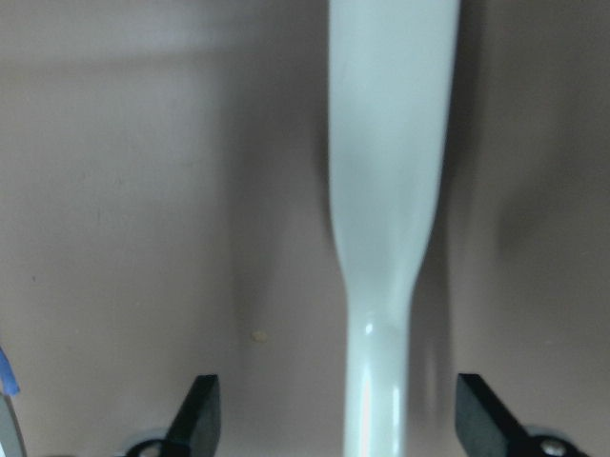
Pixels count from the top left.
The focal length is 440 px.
In the pointing direction, the distance still to close between the jaws and the white brush handle is 14 millimetres.
To line up with the white brush handle, the gripper must shift right.
The up/down move of the end effector in its own frame that lines it up with the white brush handle is 123 millimetres up.
